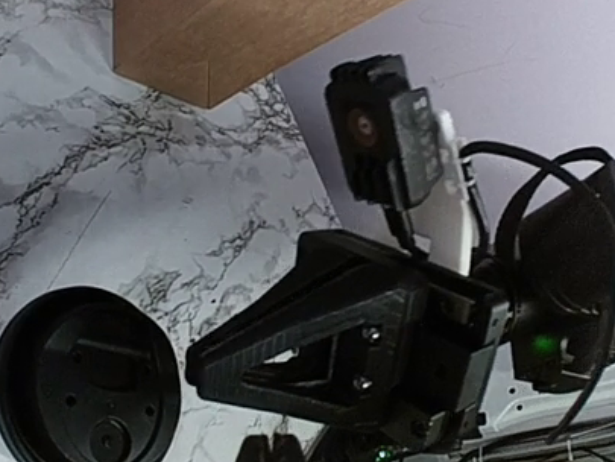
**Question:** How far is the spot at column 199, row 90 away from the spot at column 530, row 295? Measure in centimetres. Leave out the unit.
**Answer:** 34.2

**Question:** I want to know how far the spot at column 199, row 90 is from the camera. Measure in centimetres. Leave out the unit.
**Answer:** 45.3

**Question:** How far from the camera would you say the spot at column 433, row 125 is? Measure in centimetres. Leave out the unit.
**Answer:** 18.0

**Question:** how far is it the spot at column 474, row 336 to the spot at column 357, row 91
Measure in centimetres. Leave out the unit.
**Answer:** 9.9

